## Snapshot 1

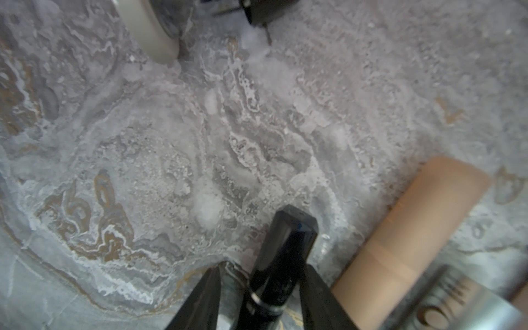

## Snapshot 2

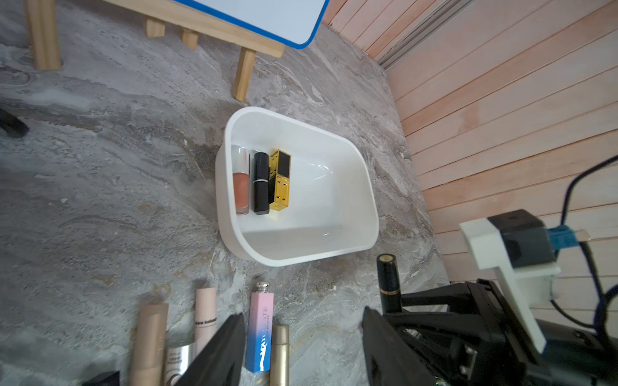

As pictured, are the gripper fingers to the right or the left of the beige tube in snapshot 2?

right

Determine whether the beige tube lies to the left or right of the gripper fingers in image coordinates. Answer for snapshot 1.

right

